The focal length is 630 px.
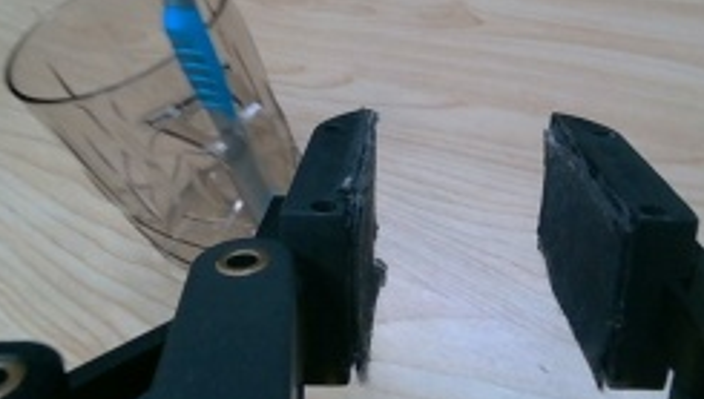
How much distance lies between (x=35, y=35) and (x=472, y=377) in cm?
19.2

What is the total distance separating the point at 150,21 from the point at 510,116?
158 mm

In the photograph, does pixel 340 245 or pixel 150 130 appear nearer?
pixel 340 245

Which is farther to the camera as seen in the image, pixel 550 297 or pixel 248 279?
pixel 550 297

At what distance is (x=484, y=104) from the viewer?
287mm

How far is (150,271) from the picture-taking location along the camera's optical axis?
0.910 ft

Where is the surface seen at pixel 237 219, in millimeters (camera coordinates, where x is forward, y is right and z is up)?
(235, -41, -7)

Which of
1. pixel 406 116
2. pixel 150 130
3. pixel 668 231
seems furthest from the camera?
pixel 406 116

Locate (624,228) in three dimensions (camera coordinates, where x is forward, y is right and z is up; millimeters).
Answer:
(72, 32, -3)

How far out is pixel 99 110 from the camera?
0.195m

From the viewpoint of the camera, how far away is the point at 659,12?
295mm

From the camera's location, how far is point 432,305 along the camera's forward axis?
0.228 metres

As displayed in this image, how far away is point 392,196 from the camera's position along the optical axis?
26.6cm

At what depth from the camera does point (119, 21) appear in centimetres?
24.7

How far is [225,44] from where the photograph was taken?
8.08 inches

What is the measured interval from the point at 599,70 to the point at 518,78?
0.038m

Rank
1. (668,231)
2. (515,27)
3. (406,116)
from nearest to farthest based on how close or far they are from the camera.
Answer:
1. (668,231)
2. (406,116)
3. (515,27)

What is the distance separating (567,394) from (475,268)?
0.183 ft

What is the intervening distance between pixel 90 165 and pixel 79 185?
4.74 inches

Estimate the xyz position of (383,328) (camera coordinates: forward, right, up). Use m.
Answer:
(0.228, 0.012, -0.046)

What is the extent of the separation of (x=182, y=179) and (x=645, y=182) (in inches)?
6.65

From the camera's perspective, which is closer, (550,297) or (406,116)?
(550,297)

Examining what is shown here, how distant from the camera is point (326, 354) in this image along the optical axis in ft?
0.271
